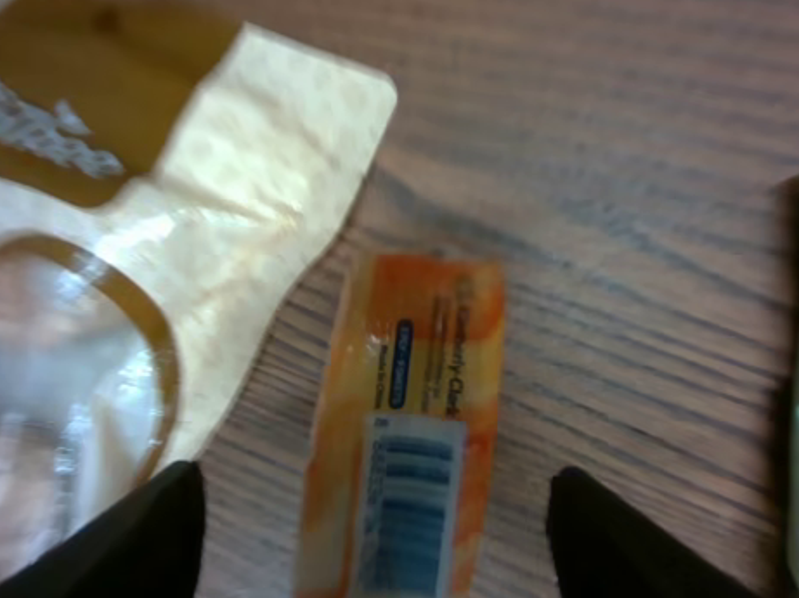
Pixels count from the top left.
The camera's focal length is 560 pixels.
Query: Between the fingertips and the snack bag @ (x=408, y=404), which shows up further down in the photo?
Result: The fingertips.
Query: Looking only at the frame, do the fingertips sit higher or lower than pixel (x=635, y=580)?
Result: Higher.
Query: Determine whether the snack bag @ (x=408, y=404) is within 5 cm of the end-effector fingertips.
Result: Yes.
